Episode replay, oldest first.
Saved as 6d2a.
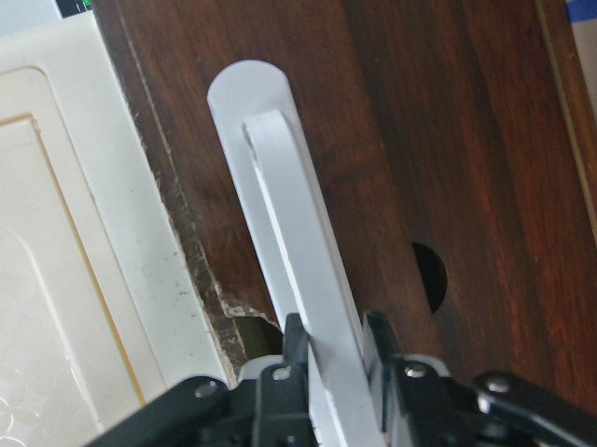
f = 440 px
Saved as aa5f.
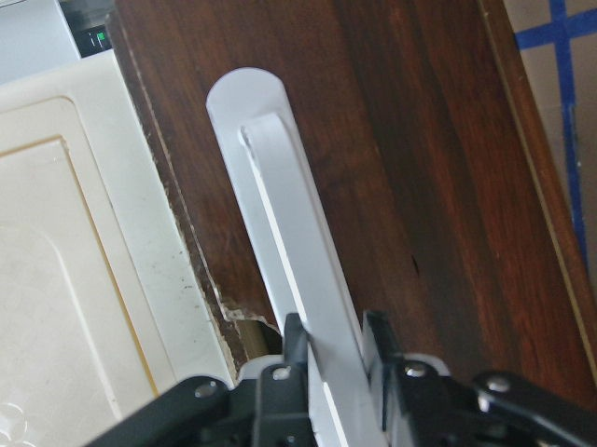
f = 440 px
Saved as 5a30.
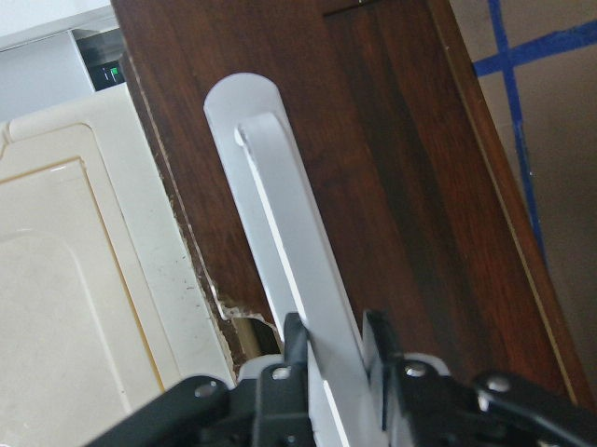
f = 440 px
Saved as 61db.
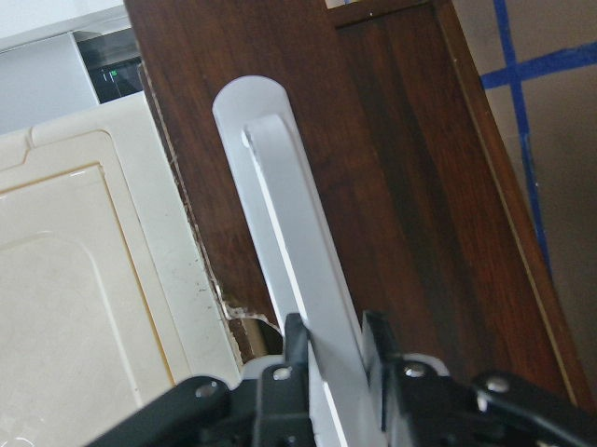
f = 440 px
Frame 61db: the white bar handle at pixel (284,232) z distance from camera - 5.7 inches
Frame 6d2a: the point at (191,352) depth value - 8.0 inches
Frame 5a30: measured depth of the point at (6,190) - 9.8 inches
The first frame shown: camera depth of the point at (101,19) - 7.2 inches
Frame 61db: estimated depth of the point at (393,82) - 11.0 inches
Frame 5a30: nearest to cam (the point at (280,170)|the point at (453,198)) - The point at (280,170)
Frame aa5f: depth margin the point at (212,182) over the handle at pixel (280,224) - 3.1 inches
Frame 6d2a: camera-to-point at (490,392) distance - 4.0 inches
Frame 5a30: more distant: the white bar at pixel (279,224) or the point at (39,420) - The point at (39,420)
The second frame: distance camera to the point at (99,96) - 8.8 inches
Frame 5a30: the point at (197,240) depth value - 7.5 inches
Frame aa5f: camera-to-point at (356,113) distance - 9.2 inches
